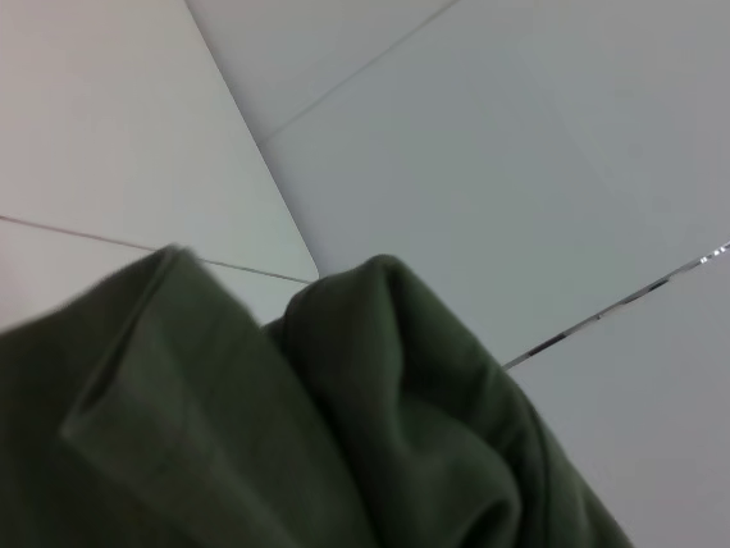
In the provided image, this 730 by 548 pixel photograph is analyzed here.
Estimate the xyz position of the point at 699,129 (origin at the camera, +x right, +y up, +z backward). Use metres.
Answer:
(0.320, 0.138, -0.755)

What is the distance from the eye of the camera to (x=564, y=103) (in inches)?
31.78

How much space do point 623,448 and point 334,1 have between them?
587 mm

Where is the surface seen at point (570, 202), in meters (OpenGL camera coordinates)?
(0.209, 0.072, -0.796)

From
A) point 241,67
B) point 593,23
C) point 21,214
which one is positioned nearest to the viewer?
point 21,214

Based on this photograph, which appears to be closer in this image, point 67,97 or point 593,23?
point 67,97

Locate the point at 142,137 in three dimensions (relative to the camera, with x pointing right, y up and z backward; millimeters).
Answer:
(-196, 121, -693)

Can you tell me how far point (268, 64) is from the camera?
95.1 cm

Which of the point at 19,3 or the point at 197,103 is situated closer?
the point at 19,3

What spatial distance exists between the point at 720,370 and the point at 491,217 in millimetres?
264

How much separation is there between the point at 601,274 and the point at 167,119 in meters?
0.452

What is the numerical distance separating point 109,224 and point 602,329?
1.561ft

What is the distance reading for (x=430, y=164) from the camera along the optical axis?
2.815 feet

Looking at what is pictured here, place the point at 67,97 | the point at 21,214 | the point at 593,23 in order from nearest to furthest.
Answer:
the point at 21,214
the point at 67,97
the point at 593,23

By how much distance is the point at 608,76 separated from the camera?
2.599ft

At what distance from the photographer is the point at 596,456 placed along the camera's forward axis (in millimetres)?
766

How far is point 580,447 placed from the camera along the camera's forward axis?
772 millimetres

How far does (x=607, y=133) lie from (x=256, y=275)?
0.377m

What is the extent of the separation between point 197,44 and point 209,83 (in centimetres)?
7.5

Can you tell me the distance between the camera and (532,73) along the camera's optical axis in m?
0.823

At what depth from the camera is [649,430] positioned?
0.749 meters

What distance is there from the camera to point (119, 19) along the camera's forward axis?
794 millimetres

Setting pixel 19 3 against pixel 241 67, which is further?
pixel 241 67
